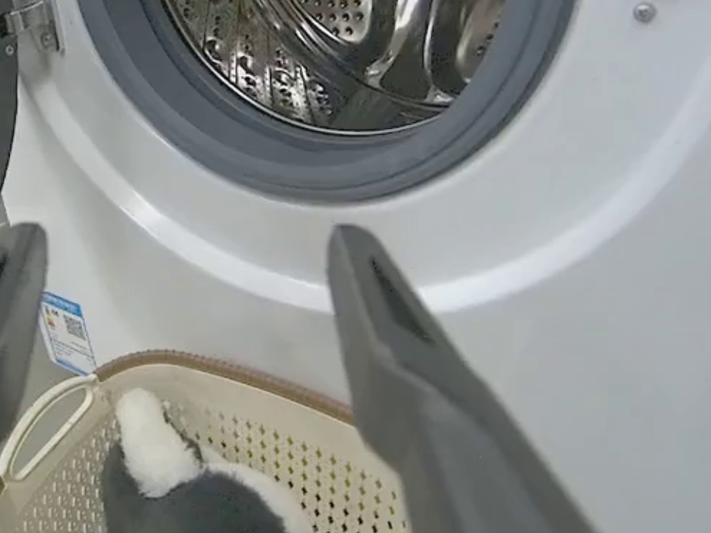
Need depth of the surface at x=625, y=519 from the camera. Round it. 20 inches
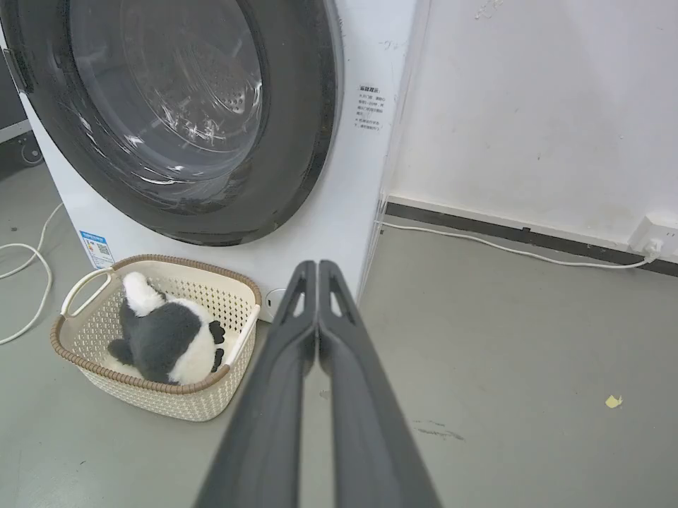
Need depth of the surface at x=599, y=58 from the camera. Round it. 29 inches
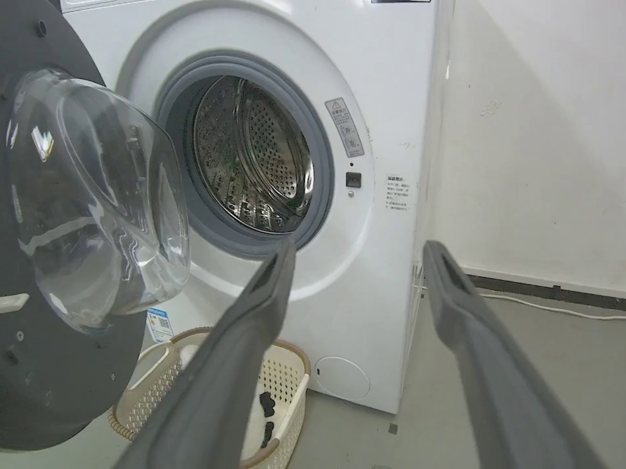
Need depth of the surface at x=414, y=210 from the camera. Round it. 17 inches
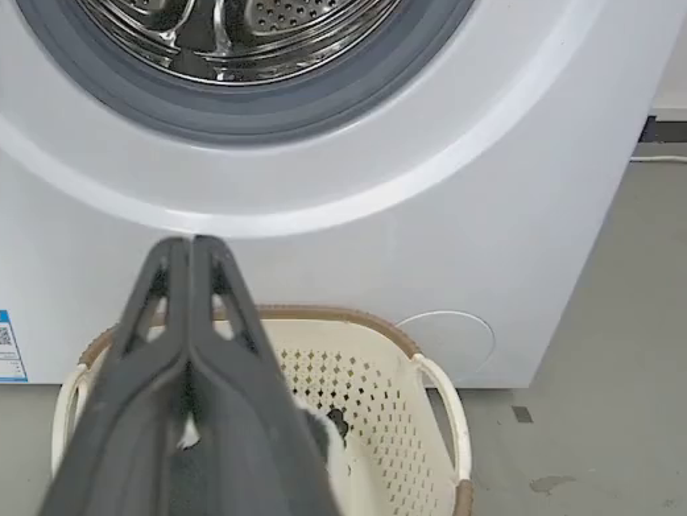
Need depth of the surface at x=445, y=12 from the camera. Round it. 18 inches
